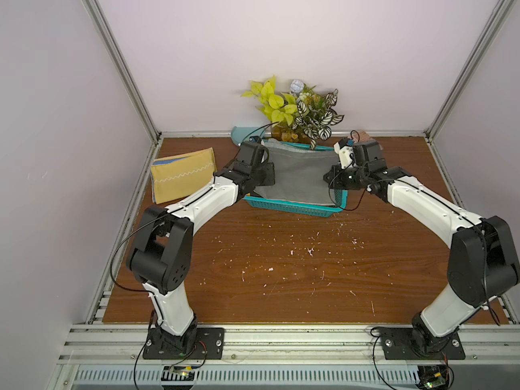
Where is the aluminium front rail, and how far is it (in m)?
(355, 342), 0.764 m
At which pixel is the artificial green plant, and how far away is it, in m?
(302, 114), 0.942 m
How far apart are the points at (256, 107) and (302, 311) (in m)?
0.671
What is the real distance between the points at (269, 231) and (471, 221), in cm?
60.1
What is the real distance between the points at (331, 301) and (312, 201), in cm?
28.5
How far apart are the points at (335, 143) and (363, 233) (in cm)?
32.7
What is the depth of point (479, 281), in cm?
45.4
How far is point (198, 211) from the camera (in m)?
0.543
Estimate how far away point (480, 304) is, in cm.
45.9
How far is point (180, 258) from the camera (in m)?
0.479
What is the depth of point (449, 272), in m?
0.500
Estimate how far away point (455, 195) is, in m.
1.099
